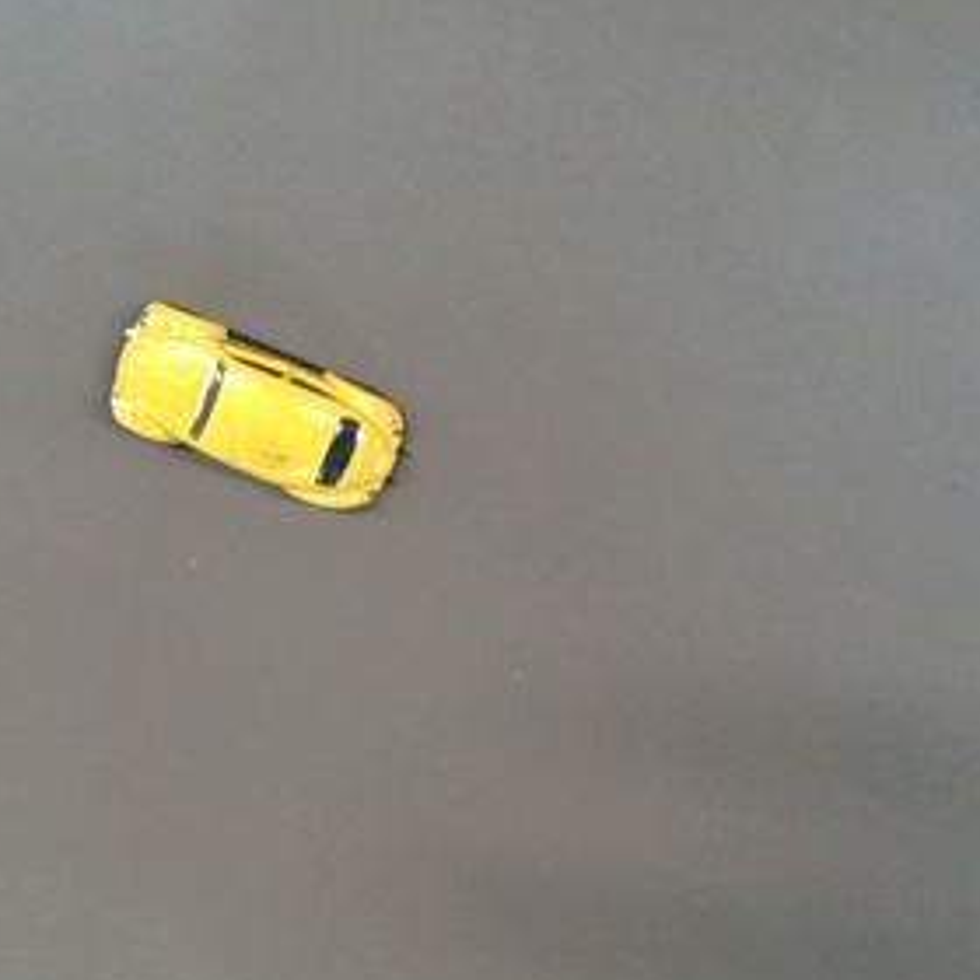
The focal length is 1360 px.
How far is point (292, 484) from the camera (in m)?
0.49
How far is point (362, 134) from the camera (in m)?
0.48
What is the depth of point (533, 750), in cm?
53.8
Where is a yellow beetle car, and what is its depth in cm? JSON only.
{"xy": [208, 390], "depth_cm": 48.0}
